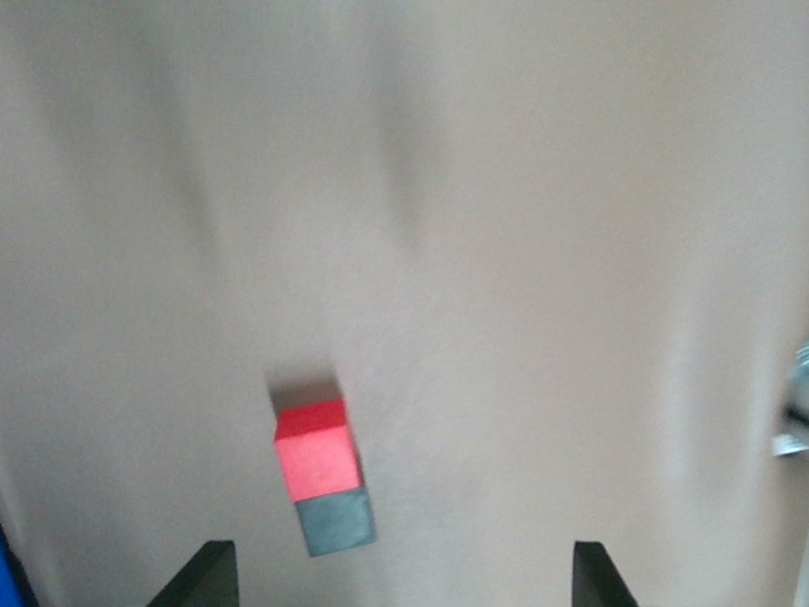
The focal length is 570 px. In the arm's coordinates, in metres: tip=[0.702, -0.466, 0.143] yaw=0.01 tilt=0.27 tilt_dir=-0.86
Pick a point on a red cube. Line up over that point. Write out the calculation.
Red cube: at (316, 449)
Spot straight below the gripper: (370, 403)
Offset right in the image ≈ -0.027 m
Offset up in the image ≈ -0.004 m
Image right, in the arm's axes = (cos(yaw), sin(yaw)) = (cos(0.01), sin(0.01)) = (1.000, 0.010)
Image up, in the arm's axes = (-sin(yaw), cos(yaw)) = (-0.010, 1.000)
Move = offset right * image right + offset up * image up = -0.027 * (1.000, 0.010) + (-0.004) * (-0.010, 1.000) = (-0.027, -0.004) m
Target = tip + move = (0.702, -0.466) + (-0.027, -0.004) = (0.675, -0.470) m
Length of the move = sqrt((-0.027)^2 + (-0.004)^2) = 0.027 m
Already lined up (within 0.02 m)? 0.027 >= 0.02, so no
